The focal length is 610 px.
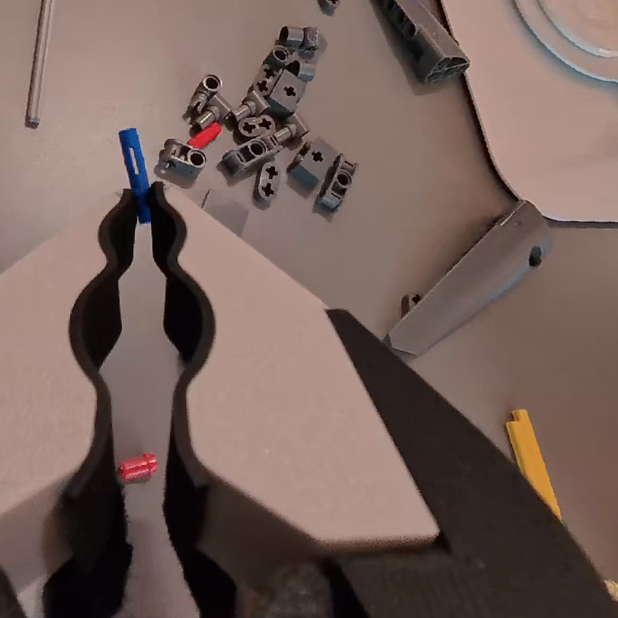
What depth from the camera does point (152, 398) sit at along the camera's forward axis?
179 millimetres

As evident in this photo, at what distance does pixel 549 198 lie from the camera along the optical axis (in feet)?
0.958

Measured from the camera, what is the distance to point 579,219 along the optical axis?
0.975 ft

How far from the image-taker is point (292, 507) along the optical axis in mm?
71

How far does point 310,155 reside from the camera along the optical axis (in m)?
0.225

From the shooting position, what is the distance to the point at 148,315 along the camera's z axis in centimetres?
18.5

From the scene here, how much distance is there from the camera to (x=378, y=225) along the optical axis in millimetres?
243

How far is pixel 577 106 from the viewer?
1.056 feet
